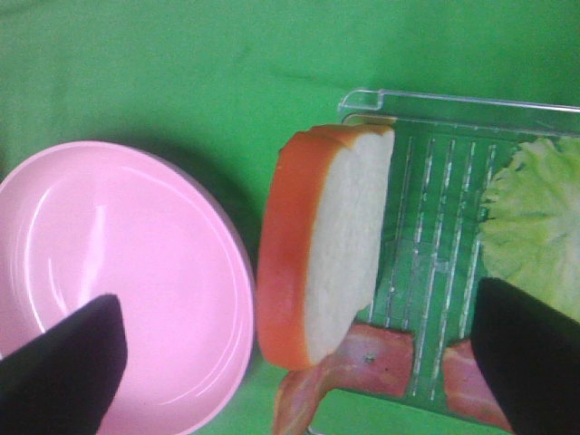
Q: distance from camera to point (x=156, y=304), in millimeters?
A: Approx. 320 mm
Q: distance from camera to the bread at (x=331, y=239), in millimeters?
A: Approx. 168 mm
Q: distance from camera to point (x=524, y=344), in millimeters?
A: Approx. 97 mm
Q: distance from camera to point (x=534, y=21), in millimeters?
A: Approx. 245 mm
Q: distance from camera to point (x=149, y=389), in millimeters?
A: Approx. 324 mm
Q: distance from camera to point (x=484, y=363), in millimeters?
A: Approx. 115 mm
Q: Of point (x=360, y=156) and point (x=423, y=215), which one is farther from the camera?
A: Point (x=423, y=215)
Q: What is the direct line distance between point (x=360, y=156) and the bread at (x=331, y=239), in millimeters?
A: Approx. 40 mm
